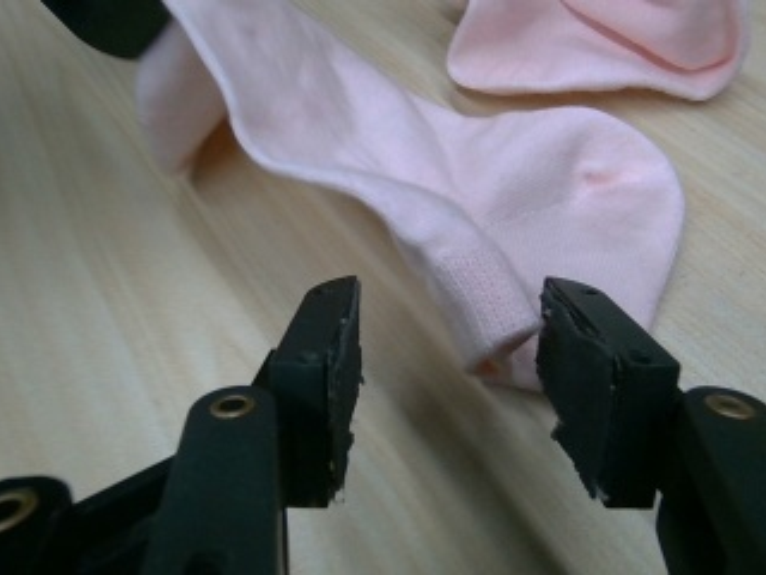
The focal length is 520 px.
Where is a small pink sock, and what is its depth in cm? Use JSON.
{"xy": [532, 44], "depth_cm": 16.5}
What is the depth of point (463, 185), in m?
0.132
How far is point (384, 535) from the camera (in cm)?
11.1
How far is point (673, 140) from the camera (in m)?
0.146
